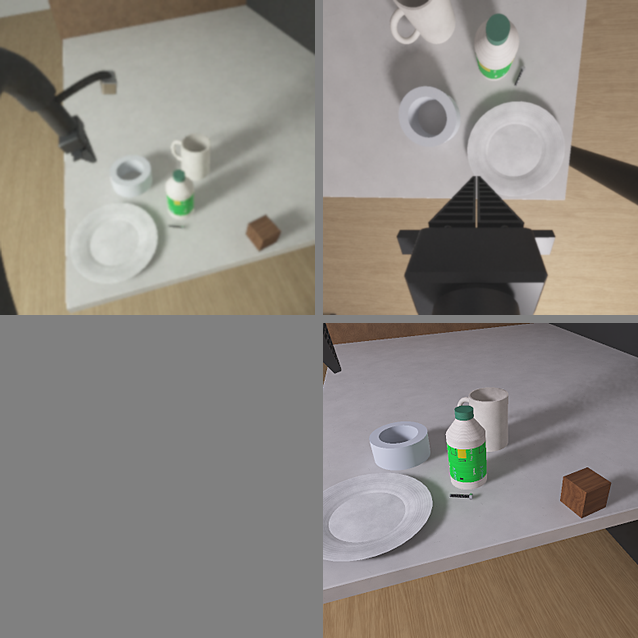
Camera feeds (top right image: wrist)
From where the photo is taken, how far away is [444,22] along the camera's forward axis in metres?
0.282

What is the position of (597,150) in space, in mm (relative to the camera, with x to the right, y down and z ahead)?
(782, -48, 1135)

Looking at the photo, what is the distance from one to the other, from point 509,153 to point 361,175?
1.176 ft

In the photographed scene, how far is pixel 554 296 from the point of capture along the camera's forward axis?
1.424 metres

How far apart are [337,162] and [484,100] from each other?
1.247 ft

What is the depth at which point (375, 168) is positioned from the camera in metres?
0.398

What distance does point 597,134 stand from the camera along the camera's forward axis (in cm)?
111.2

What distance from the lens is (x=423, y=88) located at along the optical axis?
30.7cm

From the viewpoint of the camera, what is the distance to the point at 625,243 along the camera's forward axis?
1.281 metres

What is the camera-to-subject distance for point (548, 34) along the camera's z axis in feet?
1.054

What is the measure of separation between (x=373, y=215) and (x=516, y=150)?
4.659 ft

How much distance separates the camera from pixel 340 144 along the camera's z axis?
1.275ft

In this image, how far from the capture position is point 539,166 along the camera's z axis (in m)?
0.373

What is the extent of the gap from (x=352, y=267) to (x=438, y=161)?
5.770 feet

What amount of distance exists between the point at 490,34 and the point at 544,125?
205mm

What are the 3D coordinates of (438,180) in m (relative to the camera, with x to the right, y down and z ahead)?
(-0.100, 0.053, 0.398)

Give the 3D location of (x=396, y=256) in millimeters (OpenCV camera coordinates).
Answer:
(-708, 837, 1405)
